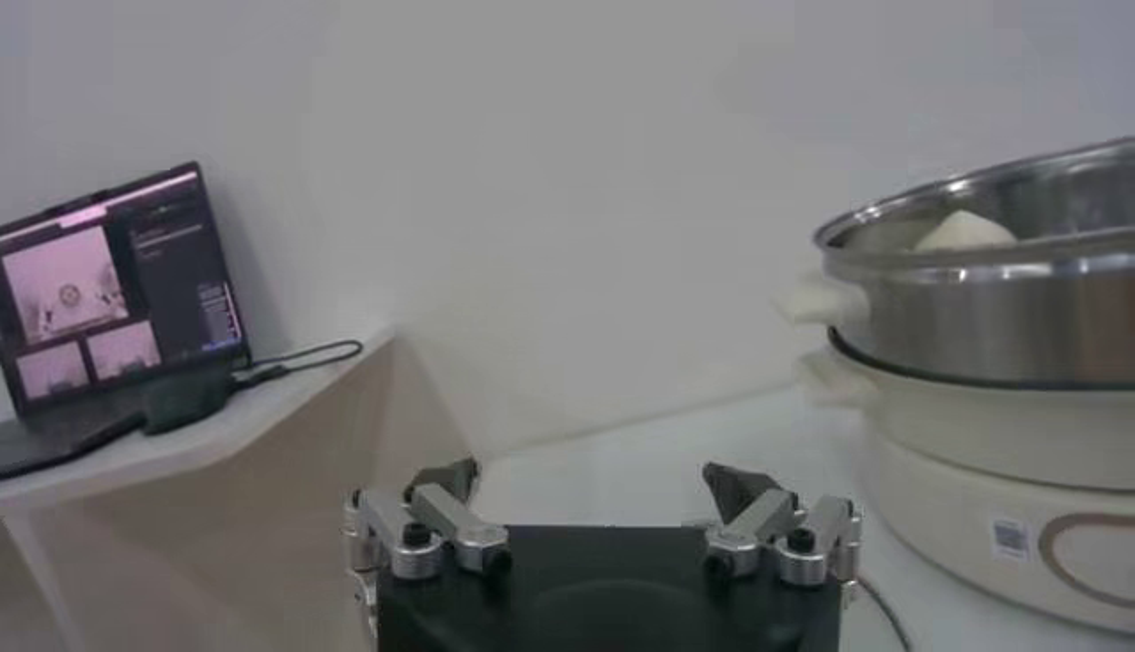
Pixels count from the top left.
The handle at [837, 385] is approximately 1.3in in width.
The image puts the handle at [837, 385] at a depth of 15.3in.
